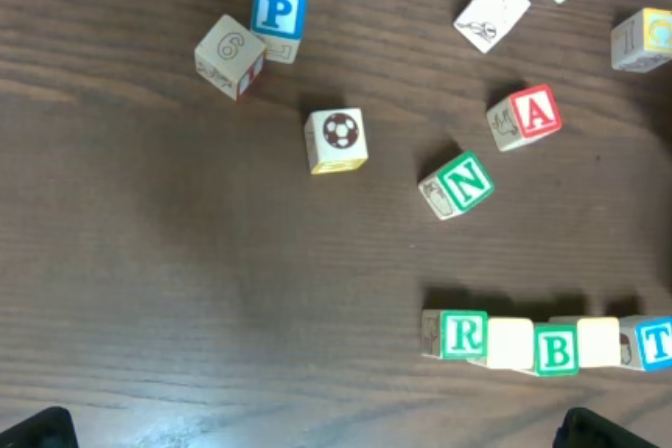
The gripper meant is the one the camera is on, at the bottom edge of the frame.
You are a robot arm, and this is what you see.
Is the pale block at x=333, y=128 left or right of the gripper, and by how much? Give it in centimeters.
Maybe 1.3 cm to the right.

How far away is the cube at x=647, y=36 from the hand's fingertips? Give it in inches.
14.9 in from the fingertips.

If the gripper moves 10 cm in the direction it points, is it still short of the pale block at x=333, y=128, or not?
yes

